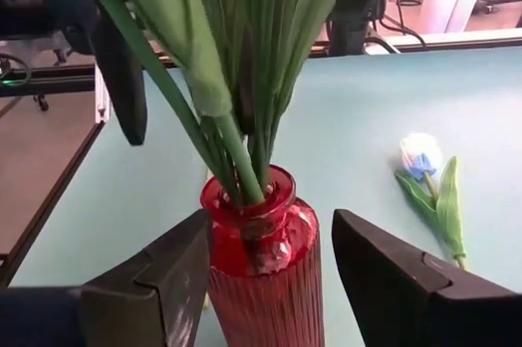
(1) how much the gripper must go left-right, up-down and front-back for touching the red vase?
Solution: Left by 3 mm; down by 19 mm; back by 5 mm
(2) Advance the TCP 80 mm along its approach direction: would it remain short of the green flower stem at pixel (x=431, y=184)?
[a] Yes
[b] No
Solution: [a] Yes
(3) so is the green flower stem at pixel (x=431, y=184) left of the tool tip or what
[a] Yes
[b] No
Solution: [b] No
